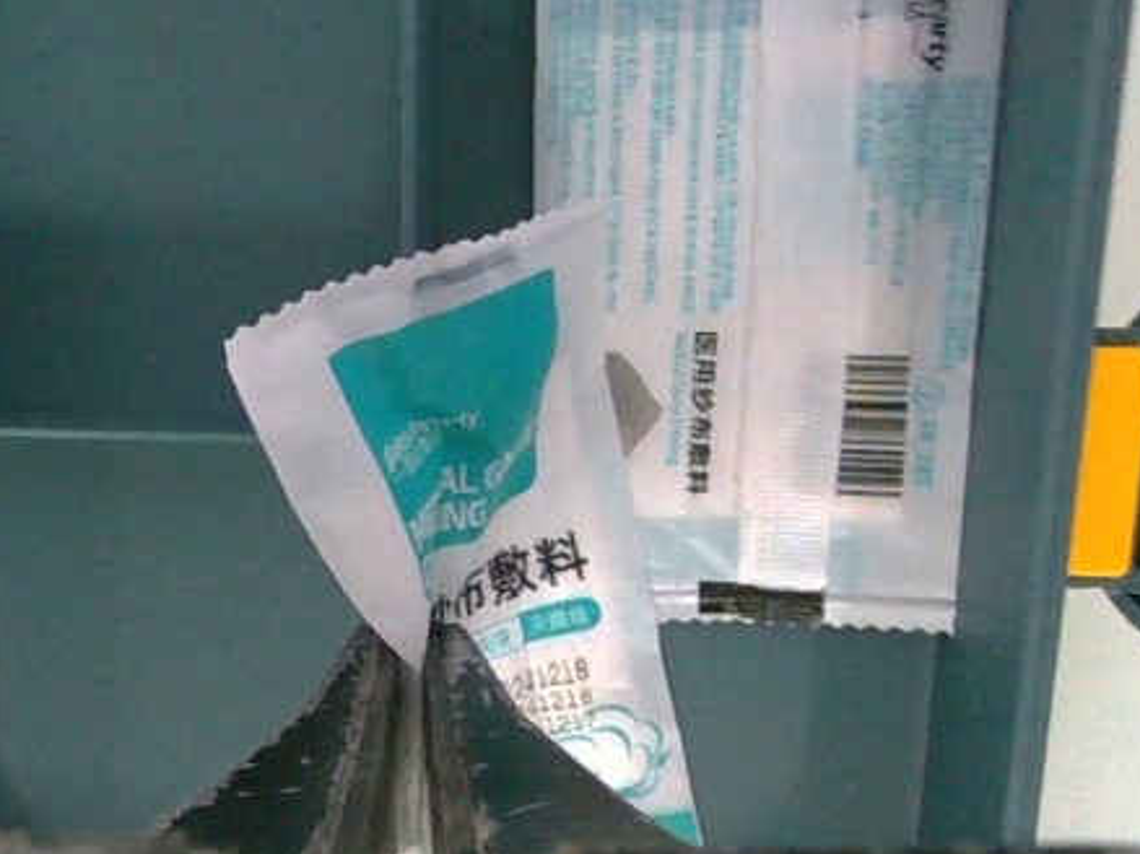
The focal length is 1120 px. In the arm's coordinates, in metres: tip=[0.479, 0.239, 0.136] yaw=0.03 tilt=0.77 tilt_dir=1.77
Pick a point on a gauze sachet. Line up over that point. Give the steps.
Gauze sachet: at (424, 390)
Going straight down, the gripper lands at: (421, 630)
Gap right in the image ≈ 0.004 m
Gap up in the image ≈ 0.034 m
Image right, in the arm's axes = (cos(yaw), sin(yaw)) = (cos(0.03), sin(0.03)) = (1.000, 0.030)
Image up, in the arm's axes = (-sin(yaw), cos(yaw)) = (-0.030, 1.000)
Move = gap right × image right + gap up × image up = 0.004 × (1.000, 0.030) + 0.034 × (-0.030, 1.000) = (0.003, 0.034) m
New position = tip + move = (0.479, 0.239) + (0.003, 0.034) = (0.482, 0.273) m
Length of the move = √(0.003² + 0.034²) = 0.034 m
Lined up before moving (within 0.02 m)? 0.034 ≥ 0.02, so no
